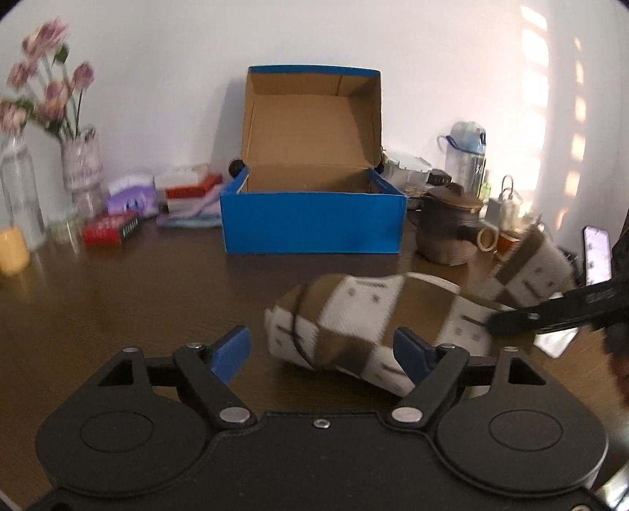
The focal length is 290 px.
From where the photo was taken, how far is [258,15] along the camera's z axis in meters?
0.546

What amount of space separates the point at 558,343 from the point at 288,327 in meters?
0.338

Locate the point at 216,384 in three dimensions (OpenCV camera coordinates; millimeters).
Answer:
(-29, 35, 72)

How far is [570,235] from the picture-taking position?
926 mm

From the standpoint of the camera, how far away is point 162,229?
1.824 feet

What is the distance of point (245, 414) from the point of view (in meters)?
0.060

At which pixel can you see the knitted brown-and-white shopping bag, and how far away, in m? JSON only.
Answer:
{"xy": [354, 326], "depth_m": 0.218}

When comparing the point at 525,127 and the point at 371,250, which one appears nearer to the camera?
the point at 371,250

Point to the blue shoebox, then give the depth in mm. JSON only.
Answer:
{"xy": [313, 220], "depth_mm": 455}

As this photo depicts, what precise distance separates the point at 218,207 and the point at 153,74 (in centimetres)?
47.0

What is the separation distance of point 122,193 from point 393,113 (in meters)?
0.734

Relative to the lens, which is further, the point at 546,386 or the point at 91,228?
the point at 91,228

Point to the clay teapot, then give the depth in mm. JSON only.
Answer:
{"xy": [450, 228], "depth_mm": 430}

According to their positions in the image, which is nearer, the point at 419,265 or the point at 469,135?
the point at 419,265

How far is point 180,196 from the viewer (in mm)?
650

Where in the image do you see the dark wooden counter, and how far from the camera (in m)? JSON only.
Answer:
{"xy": [130, 299], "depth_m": 0.340}

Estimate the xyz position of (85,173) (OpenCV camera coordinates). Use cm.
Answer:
(-64.7, -23.7, 58.3)

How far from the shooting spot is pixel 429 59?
0.622 metres

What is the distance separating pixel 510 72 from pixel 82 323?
3.866 ft

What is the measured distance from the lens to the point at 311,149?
63.4 cm

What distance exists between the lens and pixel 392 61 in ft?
2.063
